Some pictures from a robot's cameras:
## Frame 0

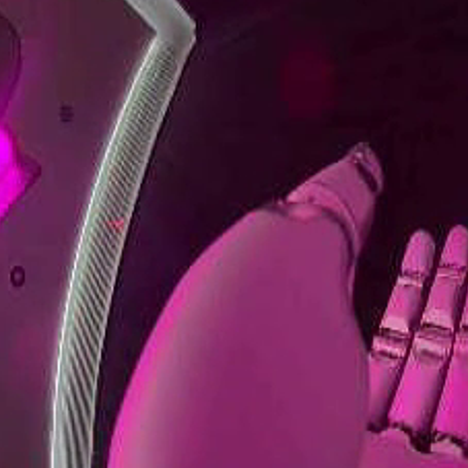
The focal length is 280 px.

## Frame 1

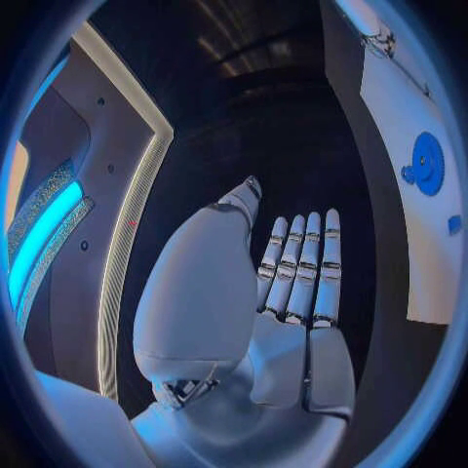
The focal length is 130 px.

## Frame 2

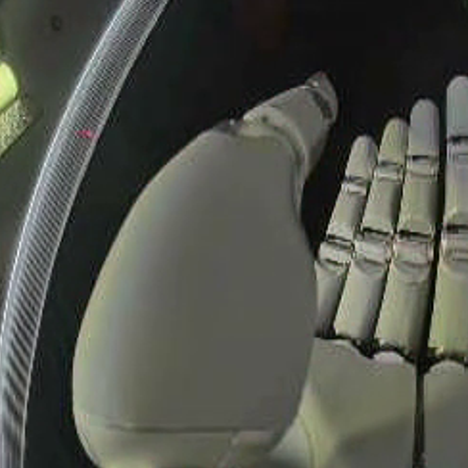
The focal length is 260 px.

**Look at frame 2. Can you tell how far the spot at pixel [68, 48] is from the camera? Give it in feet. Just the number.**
3.6

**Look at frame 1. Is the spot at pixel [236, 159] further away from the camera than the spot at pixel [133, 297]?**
no

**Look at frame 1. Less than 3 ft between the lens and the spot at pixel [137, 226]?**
no

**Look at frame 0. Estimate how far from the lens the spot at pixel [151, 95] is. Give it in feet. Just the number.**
5.0

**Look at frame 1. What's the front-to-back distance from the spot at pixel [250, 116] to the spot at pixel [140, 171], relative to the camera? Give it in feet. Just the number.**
0.9

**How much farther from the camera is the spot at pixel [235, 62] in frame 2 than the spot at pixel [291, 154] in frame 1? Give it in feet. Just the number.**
0.9

